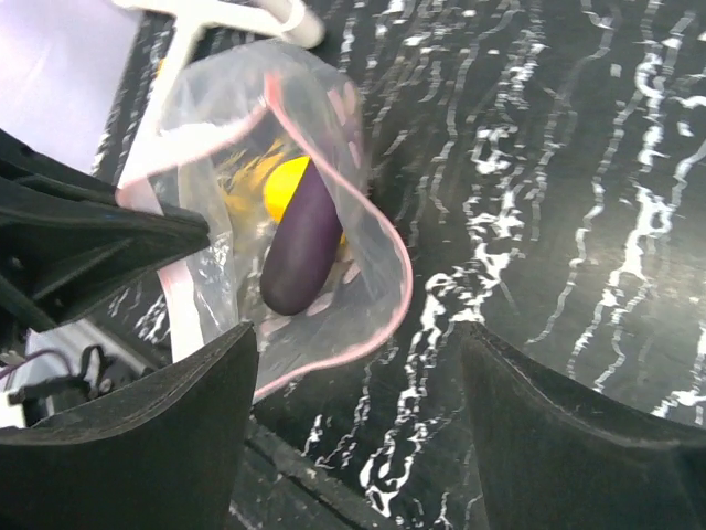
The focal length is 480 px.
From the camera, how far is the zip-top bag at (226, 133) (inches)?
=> About 7.5 inches.
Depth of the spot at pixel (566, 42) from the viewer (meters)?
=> 0.385 meters, roughly.
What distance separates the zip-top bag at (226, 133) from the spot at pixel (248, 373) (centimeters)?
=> About 10.2 centimeters.
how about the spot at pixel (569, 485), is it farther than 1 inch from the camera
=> Yes.
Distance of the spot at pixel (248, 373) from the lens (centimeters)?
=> 13.6 centimeters, roughly.
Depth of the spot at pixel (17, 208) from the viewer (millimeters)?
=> I'd say 176 millimeters.
